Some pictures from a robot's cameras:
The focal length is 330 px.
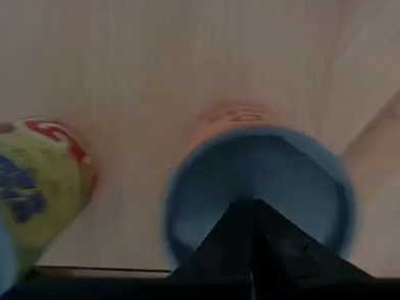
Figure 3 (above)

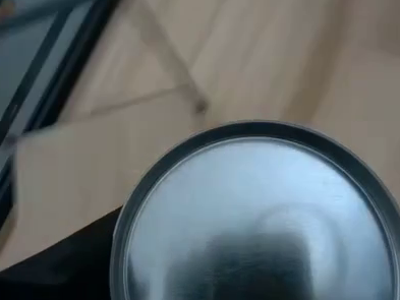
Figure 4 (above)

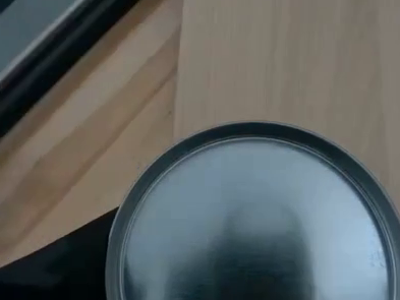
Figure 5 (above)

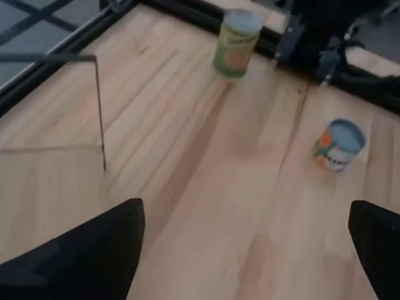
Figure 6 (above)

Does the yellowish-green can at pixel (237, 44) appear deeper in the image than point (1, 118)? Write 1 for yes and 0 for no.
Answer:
1
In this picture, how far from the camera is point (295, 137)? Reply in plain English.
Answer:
Point (295, 137) sits about 21.7 inches away.
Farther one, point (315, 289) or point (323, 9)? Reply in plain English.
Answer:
It would be point (323, 9).
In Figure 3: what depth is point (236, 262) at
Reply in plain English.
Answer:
Point (236, 262) sits about 2.5 inches away.
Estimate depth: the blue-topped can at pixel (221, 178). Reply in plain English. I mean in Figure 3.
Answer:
It's about 4.1 inches away.
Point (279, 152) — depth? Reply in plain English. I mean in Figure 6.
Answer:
Its depth is about 20.6 inches.
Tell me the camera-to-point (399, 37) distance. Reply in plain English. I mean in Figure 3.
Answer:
Point (399, 37) sits about 8.2 inches away.
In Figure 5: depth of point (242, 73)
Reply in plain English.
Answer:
Estimated at 8.0 inches.
